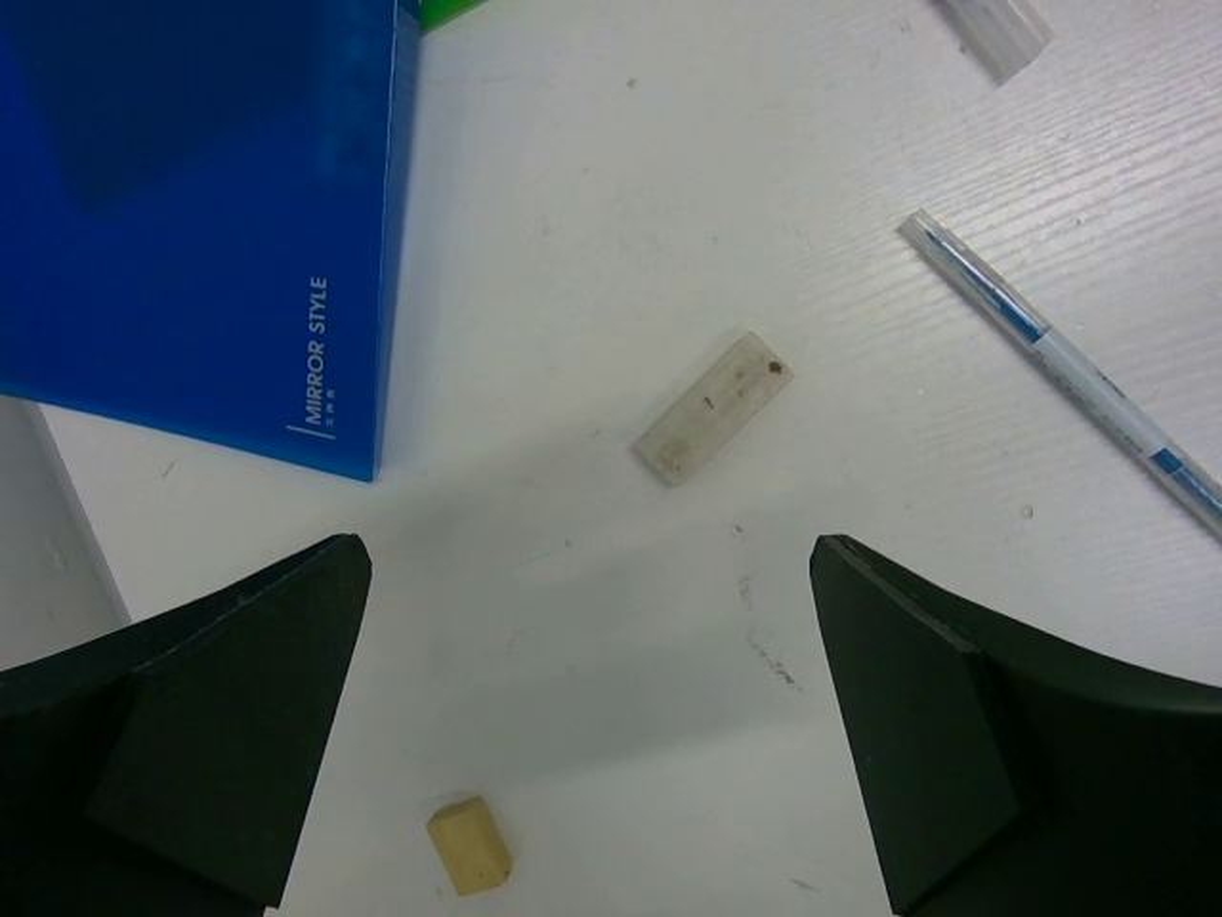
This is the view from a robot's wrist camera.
Looking at the small yellow eraser at (472, 851) and the pale eraser at (745, 381), the one further back is the small yellow eraser.
The pale eraser at (745, 381) measures 20 mm across.
The longest measurement of the pale eraser at (745, 381) is around 53 mm.
The z-distance from the camera to the blue pen at (940, 247) is 229 mm.
